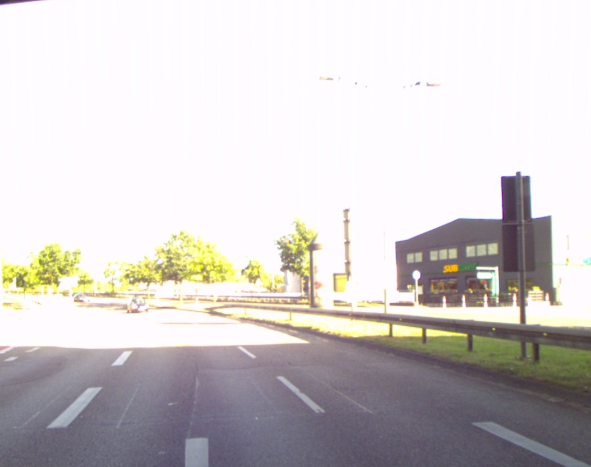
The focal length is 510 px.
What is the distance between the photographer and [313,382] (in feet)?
30.6

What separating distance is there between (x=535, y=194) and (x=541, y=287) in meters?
36.2

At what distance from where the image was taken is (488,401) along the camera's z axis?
7.88 metres

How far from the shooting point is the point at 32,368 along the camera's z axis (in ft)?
39.9

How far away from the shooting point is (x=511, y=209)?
1032cm

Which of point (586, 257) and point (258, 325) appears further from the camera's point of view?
point (586, 257)

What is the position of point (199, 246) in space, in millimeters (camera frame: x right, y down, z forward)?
(-10179, 1441, 51780)

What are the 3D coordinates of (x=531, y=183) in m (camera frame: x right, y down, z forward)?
(4.29, -0.86, 10.49)

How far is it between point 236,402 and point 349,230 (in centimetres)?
1778

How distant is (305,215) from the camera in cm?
5585

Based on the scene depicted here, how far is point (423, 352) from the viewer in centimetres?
1175

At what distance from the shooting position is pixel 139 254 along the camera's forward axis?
7225 centimetres

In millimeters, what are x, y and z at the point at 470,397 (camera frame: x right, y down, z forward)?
(2578, 2508, 7909)

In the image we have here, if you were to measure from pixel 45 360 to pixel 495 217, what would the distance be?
4364cm

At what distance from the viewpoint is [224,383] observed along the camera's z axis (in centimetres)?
938

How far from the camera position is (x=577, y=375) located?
29.2ft

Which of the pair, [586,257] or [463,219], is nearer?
[586,257]

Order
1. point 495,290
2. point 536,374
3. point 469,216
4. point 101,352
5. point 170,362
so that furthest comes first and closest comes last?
point 469,216
point 495,290
point 101,352
point 170,362
point 536,374

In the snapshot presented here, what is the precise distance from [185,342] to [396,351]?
8.46 m

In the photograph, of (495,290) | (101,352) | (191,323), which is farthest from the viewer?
(495,290)

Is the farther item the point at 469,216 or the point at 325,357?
the point at 469,216

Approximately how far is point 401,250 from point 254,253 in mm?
18845

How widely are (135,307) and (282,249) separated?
18.0 m
